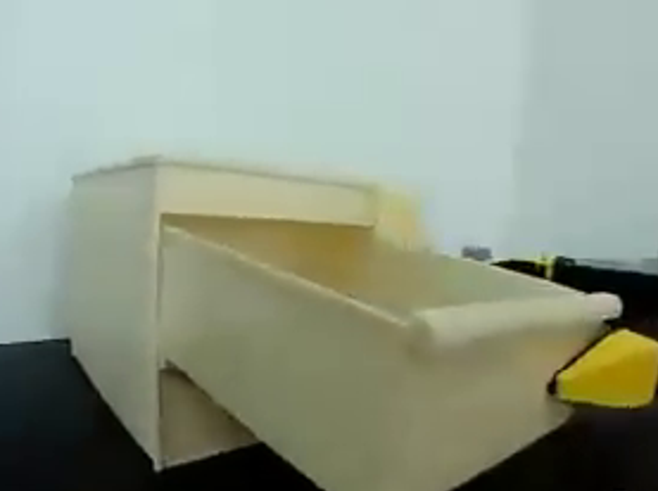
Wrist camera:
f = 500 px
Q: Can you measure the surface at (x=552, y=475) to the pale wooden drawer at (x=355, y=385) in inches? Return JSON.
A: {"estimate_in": 6.9}
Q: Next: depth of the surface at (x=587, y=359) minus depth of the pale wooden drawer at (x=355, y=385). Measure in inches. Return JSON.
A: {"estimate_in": 1.4}
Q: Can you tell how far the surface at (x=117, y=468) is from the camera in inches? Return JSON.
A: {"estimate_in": 8.5}
